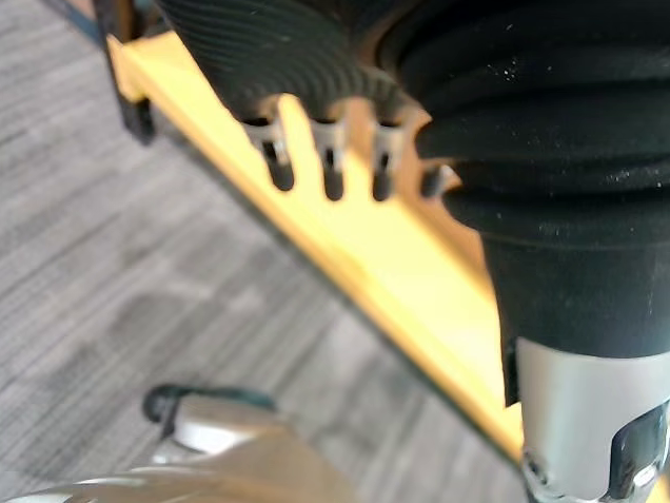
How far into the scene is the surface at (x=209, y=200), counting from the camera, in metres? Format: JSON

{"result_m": 0.581}

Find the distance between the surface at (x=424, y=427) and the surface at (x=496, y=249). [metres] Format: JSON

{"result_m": 0.659}

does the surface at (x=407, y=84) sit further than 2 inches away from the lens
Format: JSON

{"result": true}

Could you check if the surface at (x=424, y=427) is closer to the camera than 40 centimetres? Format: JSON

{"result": false}

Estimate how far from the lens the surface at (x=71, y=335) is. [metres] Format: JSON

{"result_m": 0.453}

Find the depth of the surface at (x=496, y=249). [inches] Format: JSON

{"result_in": 2.9}

